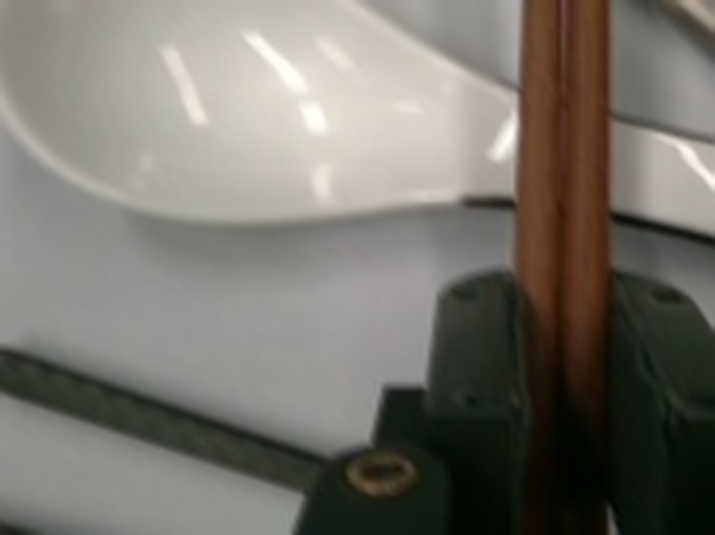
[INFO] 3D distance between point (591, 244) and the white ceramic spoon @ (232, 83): 5.9 centimetres
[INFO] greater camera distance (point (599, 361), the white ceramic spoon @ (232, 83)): the white ceramic spoon @ (232, 83)
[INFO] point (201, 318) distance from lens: 13.0 centimetres
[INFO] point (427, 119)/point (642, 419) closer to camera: point (642, 419)
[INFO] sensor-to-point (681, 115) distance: 12.4 centimetres
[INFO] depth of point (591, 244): 9.1 centimetres
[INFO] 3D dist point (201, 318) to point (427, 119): 4.5 centimetres
